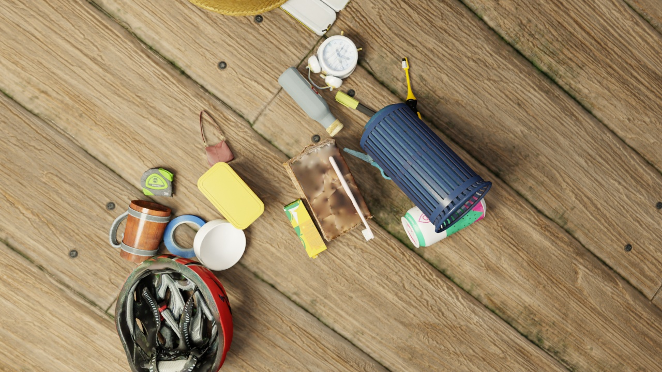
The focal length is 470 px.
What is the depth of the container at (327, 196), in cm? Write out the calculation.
Opposite edges: (305, 147), (350, 230)
Actual size ≈ 19.5 cm
Apparent size = sqrt((350 - 305)^2 + (230 - 147)^2) = 94 px
Distance from the camera = focal length * actual size / apparent size = 470 * 19.5 / 94 = 97.5 cm
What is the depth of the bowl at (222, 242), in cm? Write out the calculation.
Opposite edges: (193, 244), (246, 244)
Actual size ≈ 10.9 cm
Apparent size = 246 - 193 = 53 px
Distance from the camera = focal length * actual size / apparent size = 470 * 10.9 / 53 = 96.7 cm
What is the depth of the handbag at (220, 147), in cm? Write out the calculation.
Opposite edges: (203, 110), (217, 163)
Actual size ≈ 11.4 cm
Apparent size = sqrt((217 - 203)^2 + (163 - 110)^2) = 55 px
Distance from the camera = focal length * actual size / apparent size = 470 * 11.4 / 55 = 97.4 cm
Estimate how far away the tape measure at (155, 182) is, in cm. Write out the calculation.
Opposite edges: (140, 182), (172, 182)
Actual size ≈ 6.6 cm
Apparent size = 172 - 140 = 32 px
Distance from the camera = focal length * actual size / apparent size = 470 * 6.6 / 32 = 96.9 cm
